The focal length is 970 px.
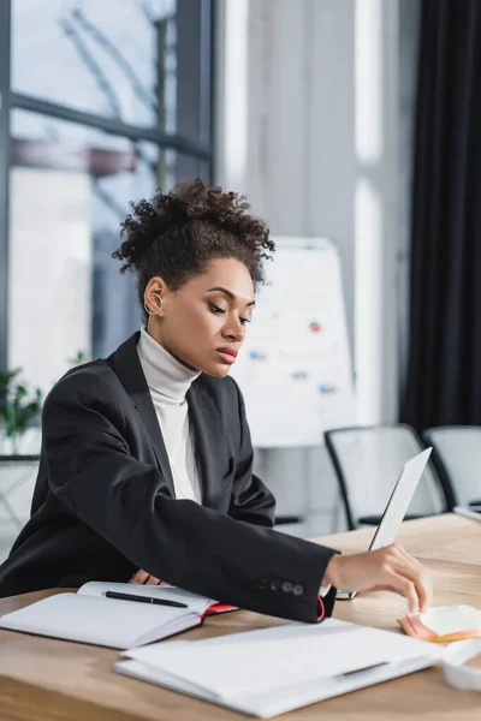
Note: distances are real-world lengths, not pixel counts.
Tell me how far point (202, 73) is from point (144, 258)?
363 cm

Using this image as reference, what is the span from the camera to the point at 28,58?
4355 mm

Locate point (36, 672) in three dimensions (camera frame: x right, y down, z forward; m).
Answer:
(-0.25, 0.38, 1.18)

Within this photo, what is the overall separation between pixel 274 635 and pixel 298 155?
4.43 metres

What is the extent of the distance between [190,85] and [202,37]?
281mm

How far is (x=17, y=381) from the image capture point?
430 centimetres

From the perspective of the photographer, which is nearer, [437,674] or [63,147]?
[437,674]

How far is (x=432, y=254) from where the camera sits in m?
5.43

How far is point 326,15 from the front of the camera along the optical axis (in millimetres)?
5383

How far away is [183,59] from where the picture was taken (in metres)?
5.19

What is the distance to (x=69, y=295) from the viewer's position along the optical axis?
4605 mm

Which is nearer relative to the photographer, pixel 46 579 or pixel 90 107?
pixel 46 579

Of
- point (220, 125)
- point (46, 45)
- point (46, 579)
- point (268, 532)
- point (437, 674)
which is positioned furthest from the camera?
point (220, 125)

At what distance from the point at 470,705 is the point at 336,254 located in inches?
162

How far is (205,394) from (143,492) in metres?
0.62

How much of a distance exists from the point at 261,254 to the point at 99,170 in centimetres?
290

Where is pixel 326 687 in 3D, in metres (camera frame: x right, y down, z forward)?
(0.10, 0.37, 1.09)

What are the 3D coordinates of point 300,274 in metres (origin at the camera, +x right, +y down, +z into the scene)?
(0.30, -0.43, 4.87)

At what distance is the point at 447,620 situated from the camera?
1414 mm

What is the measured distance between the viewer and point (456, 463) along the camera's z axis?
372 cm

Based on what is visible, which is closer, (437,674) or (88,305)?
(437,674)

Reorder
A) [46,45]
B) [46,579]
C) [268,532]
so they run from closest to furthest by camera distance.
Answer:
[268,532] → [46,579] → [46,45]

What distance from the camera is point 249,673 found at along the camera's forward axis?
1.11 meters
